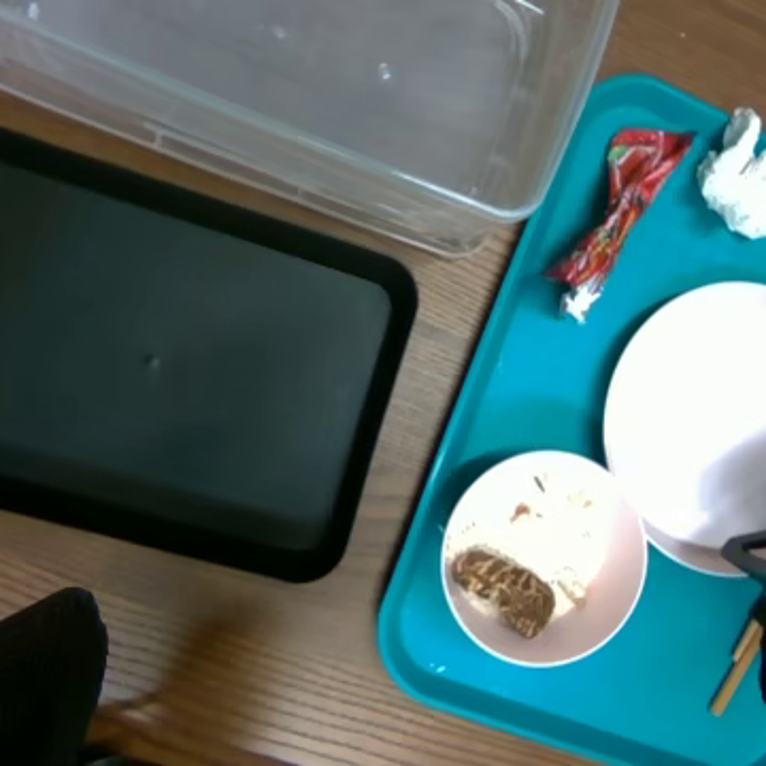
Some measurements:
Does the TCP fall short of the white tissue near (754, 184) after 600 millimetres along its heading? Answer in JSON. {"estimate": false}
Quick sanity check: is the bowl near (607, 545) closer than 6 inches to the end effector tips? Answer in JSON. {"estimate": false}
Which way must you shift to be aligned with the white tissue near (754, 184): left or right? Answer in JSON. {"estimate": "right"}
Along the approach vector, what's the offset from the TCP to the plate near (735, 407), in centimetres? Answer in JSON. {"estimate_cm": 33.1}
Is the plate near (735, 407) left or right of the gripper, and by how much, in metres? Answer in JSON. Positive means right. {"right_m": 0.197}
